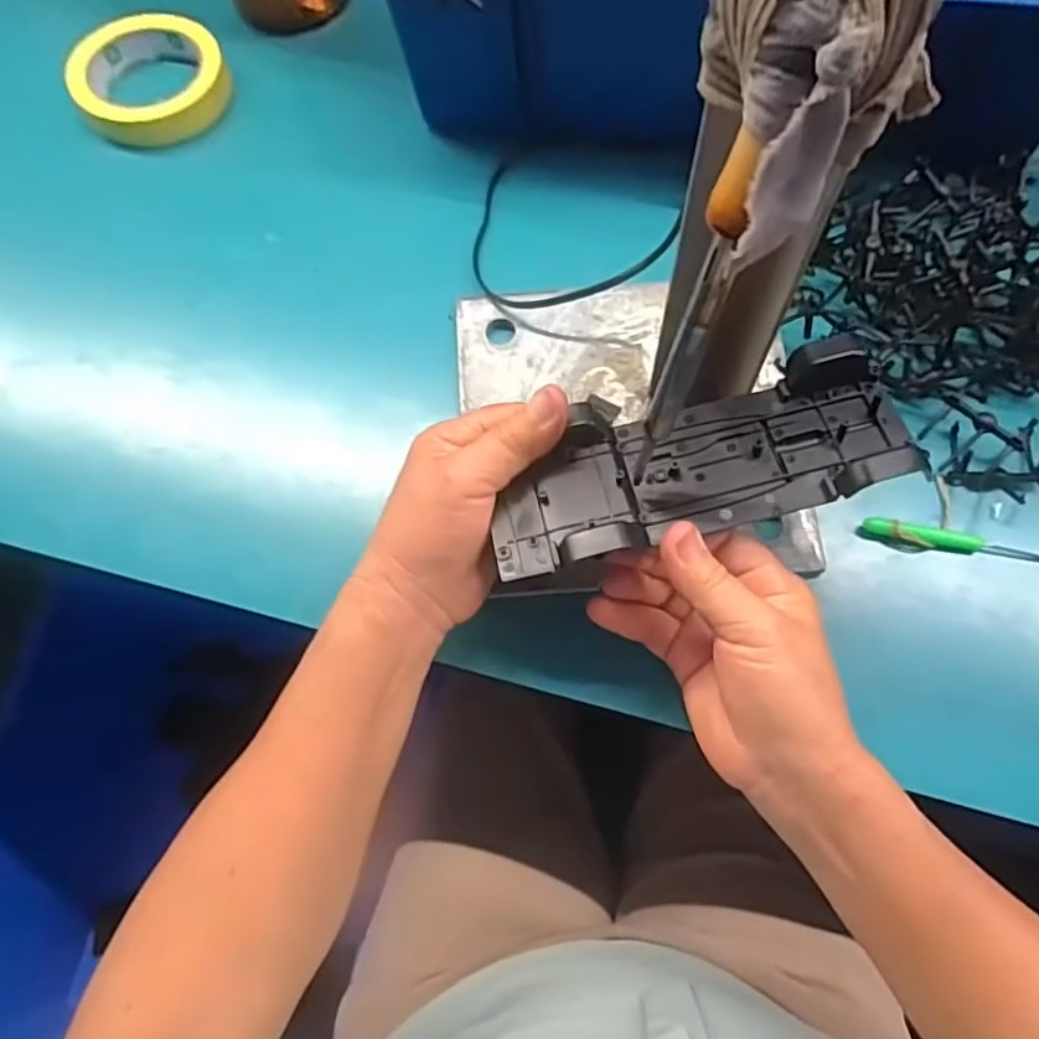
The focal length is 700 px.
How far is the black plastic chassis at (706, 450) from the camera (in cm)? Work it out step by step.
Endpoints: (491, 546), (891, 402)
True size ≈ 19.3 cm
Size in pixels = sqrt((891 - 491)^2 + (546 - 402)^2) = 425 px
Distance from the camera = focal length * true size / size in pixels = 700 * 19.3 / 425 = 31.8 cm
